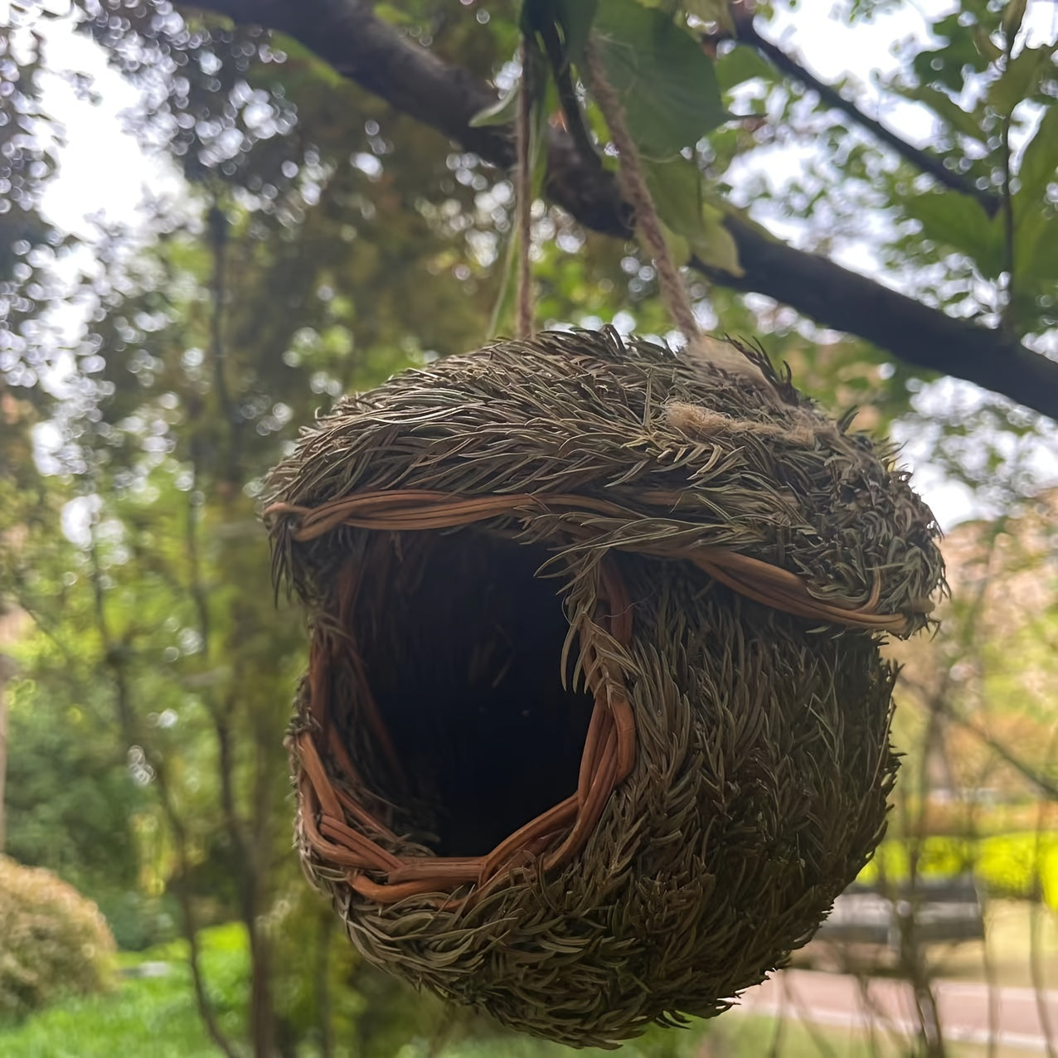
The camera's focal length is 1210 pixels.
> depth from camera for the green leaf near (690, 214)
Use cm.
30.1 cm
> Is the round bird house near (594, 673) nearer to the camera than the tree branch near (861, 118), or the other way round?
the round bird house
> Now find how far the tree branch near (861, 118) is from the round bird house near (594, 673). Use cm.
24.4 cm
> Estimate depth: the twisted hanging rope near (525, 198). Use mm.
273 mm
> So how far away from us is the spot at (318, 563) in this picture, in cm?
26.8 cm
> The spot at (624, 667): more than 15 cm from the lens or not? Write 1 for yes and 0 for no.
1
